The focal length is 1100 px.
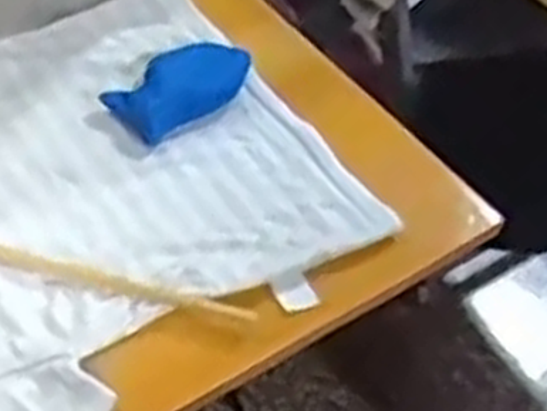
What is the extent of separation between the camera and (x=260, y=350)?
0.557 metres

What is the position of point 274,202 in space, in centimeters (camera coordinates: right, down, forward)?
(0.0, -0.2, 63.4)

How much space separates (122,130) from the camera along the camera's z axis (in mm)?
642

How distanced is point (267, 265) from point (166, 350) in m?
0.082

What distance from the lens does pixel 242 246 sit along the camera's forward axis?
1.992 feet

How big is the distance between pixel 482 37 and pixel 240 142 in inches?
22.51

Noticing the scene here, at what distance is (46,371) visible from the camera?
528mm

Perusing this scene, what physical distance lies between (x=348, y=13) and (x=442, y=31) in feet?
0.449

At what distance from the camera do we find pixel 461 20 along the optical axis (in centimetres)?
116.1

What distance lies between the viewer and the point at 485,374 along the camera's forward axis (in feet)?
3.834

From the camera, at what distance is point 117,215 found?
60.4 centimetres

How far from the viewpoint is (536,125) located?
1212mm

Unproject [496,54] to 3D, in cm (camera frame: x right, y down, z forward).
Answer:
(22.7, -15.5, 117.0)

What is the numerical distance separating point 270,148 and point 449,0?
555mm

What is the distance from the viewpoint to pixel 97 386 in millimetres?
523

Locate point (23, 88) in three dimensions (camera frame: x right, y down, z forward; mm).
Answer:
(-152, -71, 653)
